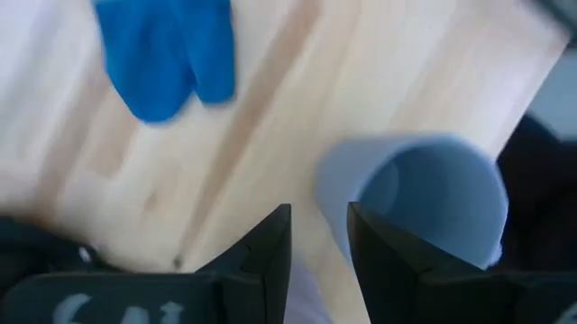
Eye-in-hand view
(1) Along the viewing direction, how far away is the grey-blue mug at (424, 198) in centimeters?
Solution: 20.9
(2) At what distance from the camera does the spot at (408, 102) appear in centimeters?
Solution: 23.7
(3) Between the spot at (17, 242) and the spot at (472, 102), what's closest to the camera?
Solution: spot at (472, 102)
